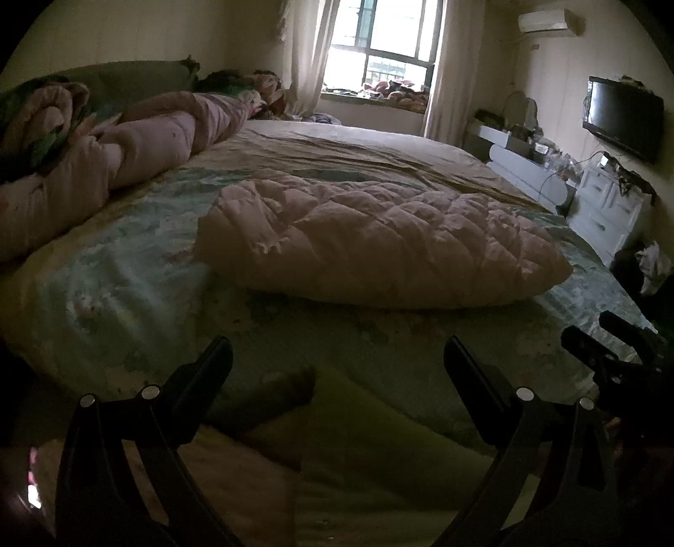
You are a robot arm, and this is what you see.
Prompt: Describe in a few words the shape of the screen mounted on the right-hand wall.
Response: A flat, wide rectangle

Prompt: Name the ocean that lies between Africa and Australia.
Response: The Indian Ocean

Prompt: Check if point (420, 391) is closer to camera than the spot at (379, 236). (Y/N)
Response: Y.

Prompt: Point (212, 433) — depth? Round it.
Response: The image puts point (212, 433) at a depth of 0.17m.

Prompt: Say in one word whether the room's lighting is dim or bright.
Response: Dim

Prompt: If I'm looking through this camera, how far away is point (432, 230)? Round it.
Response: Point (432, 230) sits 0.31m from the camera.

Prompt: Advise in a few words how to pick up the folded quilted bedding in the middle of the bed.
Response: Grip both ends and lift

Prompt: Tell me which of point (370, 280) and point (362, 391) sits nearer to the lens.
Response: Between point (370, 280) and point (362, 391), the one that comes first in depth is point (362, 391).

